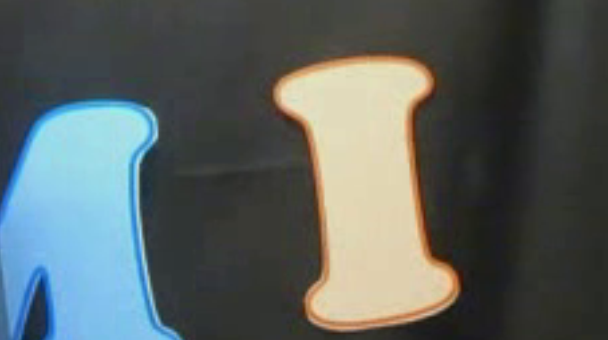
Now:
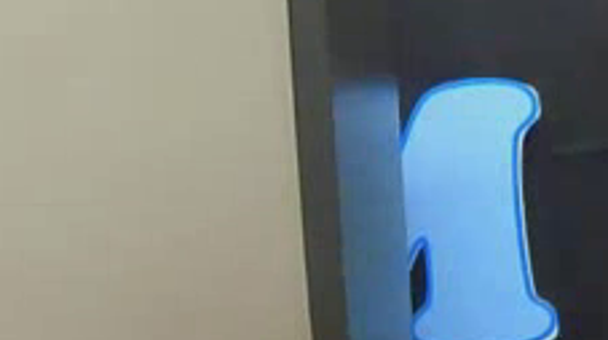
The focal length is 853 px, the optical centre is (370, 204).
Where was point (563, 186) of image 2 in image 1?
[184, 210]
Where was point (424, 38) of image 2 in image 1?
[33, 61]
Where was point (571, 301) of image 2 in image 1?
[197, 328]
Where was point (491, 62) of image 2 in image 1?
[107, 85]
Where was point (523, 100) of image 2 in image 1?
[141, 123]
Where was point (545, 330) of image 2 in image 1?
out of view
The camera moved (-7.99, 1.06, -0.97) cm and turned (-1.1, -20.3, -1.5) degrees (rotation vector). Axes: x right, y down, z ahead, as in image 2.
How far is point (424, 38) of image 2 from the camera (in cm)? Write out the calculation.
Same point in image 1: (33, 61)
Lens distortion: too large to triangulate
Depth by eye ≈ 81.6 cm
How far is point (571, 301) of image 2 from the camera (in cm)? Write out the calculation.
Same point in image 1: (197, 328)
Lens distortion: too large to triangulate
Depth by eye ≈ 81.1 cm
